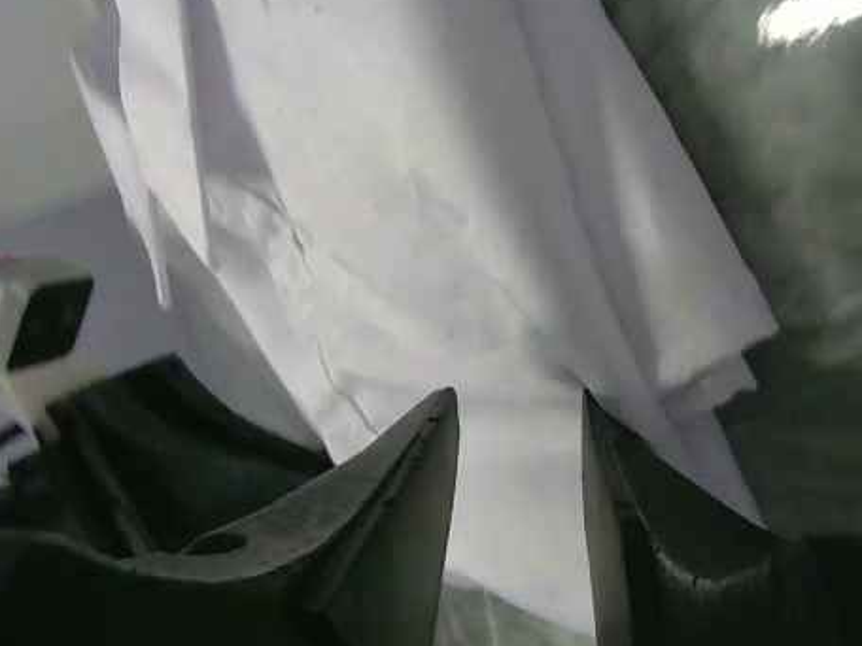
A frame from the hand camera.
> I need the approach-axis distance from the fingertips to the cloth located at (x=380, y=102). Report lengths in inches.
approx. 1.6 in
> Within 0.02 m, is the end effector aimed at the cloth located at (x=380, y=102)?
no
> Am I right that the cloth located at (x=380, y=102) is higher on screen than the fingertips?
yes
